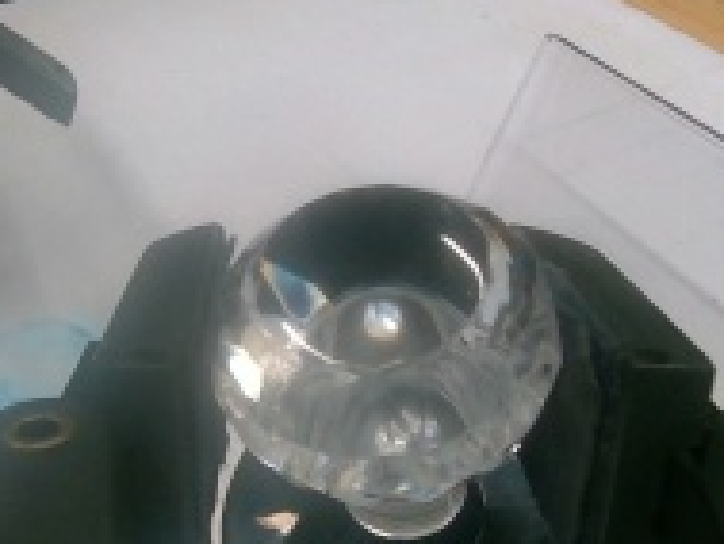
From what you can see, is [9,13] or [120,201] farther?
[9,13]

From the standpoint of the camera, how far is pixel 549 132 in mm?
299

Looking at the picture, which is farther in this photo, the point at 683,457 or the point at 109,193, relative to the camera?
the point at 109,193

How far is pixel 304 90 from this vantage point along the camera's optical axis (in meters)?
0.433

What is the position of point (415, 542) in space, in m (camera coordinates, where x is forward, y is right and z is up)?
(0.090, 0.006, -0.029)

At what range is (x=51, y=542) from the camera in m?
0.057

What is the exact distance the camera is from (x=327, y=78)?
0.442m

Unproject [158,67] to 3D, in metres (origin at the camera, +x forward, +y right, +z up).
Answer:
(0.445, -0.111, 0.111)

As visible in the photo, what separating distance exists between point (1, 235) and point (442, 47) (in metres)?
0.258

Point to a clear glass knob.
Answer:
(381, 339)

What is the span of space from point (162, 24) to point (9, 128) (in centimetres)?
12.1

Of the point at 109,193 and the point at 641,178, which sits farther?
the point at 109,193

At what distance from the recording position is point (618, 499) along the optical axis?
0.081m

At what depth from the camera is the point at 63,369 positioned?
29.3 cm

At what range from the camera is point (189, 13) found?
0.488 m

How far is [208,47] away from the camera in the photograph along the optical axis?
460mm

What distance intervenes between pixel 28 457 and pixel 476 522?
5.0 cm

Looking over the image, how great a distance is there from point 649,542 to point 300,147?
33.0 centimetres
